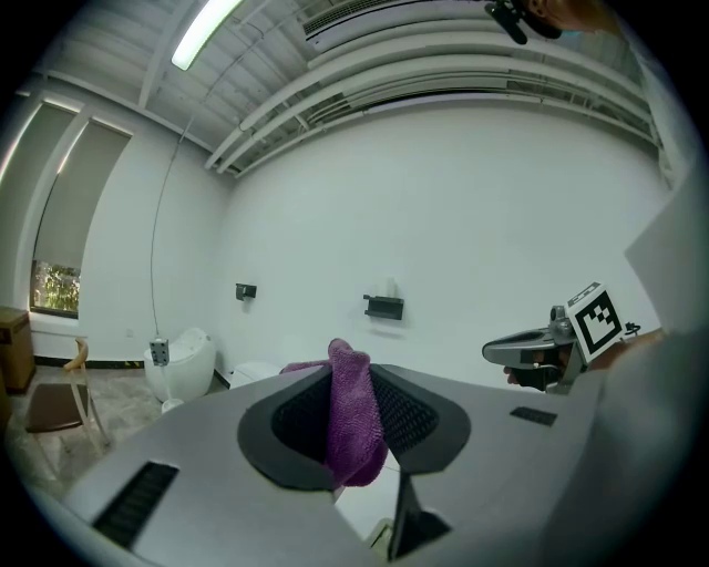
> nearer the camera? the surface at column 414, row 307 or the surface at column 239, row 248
surface at column 414, row 307
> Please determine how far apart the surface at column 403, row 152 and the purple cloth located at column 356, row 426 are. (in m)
1.212
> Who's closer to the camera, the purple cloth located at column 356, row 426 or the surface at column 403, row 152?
purple cloth located at column 356, row 426
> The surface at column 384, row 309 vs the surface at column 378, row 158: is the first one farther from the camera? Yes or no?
no
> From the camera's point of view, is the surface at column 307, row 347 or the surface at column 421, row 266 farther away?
surface at column 307, row 347
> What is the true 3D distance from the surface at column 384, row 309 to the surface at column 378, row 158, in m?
0.928
